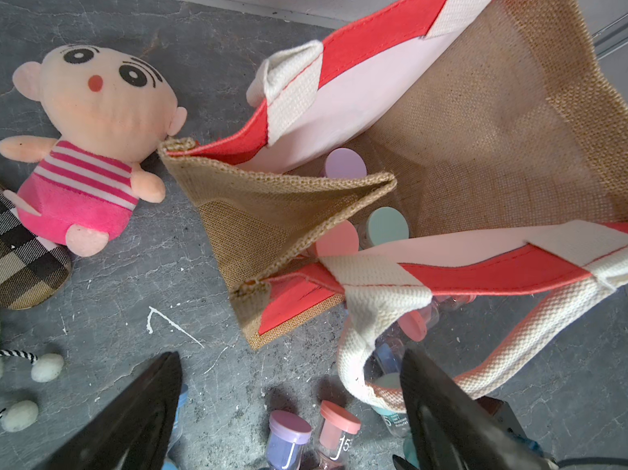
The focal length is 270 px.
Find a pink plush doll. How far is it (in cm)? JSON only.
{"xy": [108, 101], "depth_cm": 23.3}
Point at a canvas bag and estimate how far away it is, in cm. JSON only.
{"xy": [460, 86], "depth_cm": 23.0}
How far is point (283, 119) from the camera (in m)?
0.13
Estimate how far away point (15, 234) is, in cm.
24.3
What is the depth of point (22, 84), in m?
0.24
